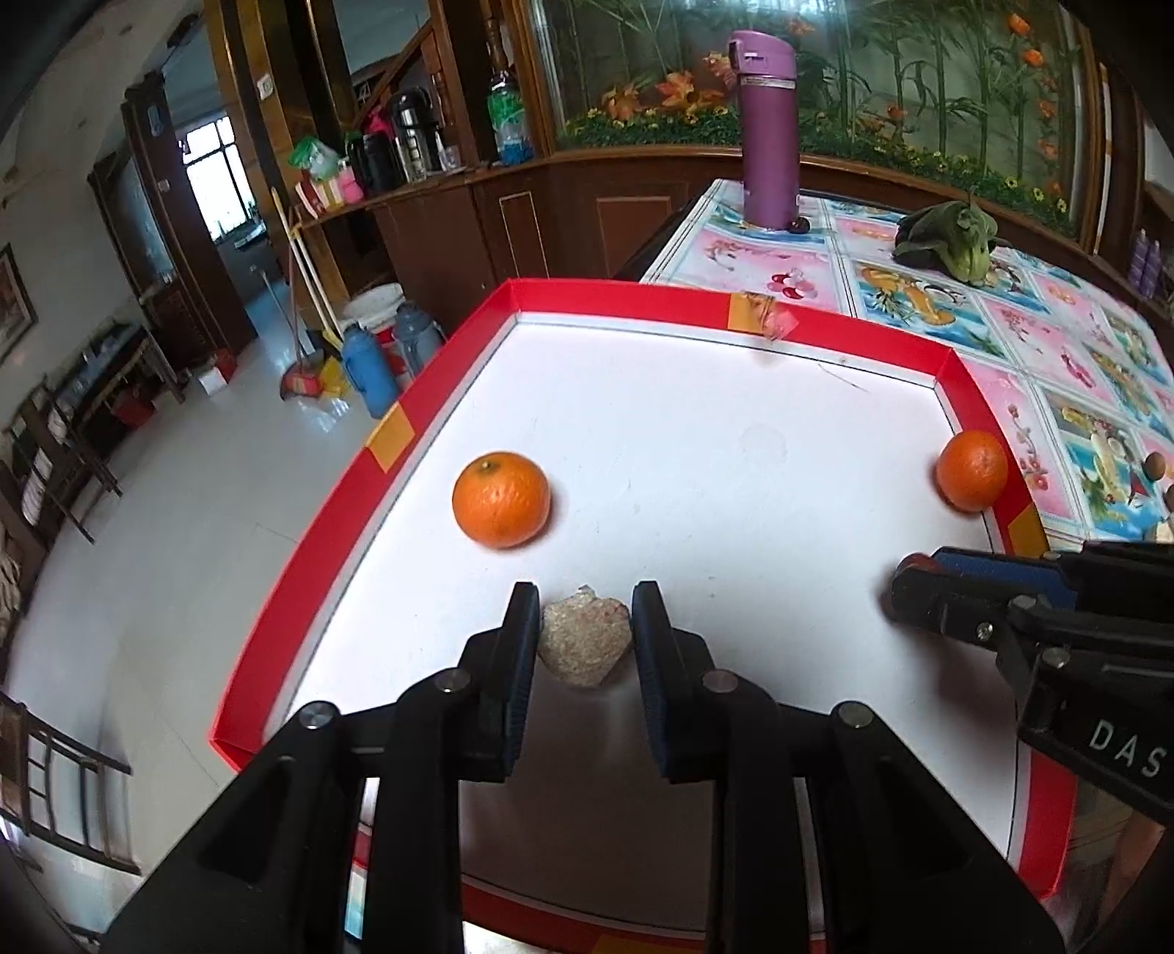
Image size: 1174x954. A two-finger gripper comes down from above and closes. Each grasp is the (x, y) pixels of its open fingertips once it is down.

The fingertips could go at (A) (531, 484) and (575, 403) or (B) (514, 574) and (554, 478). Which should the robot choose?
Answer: B

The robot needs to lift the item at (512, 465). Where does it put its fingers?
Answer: [[434, 546], [580, 492]]

